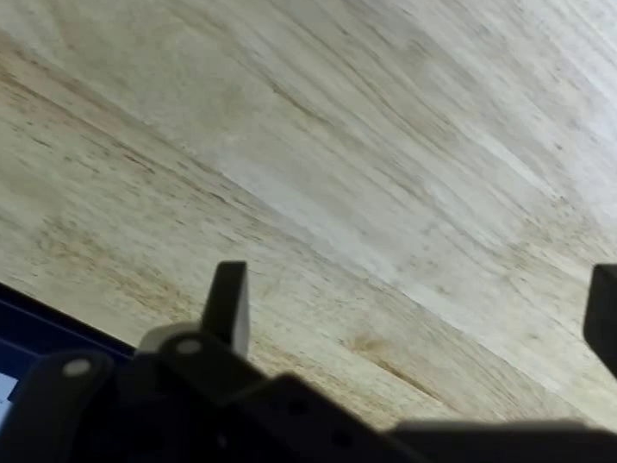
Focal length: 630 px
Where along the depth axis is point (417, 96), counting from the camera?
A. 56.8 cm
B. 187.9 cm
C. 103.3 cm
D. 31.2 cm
D

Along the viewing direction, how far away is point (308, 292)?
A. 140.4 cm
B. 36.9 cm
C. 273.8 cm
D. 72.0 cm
B

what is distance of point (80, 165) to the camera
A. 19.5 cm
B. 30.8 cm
B

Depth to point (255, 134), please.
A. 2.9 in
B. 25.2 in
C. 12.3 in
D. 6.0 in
C

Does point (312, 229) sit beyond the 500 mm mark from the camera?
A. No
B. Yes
A

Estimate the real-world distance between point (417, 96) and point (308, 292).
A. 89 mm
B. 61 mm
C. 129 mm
C

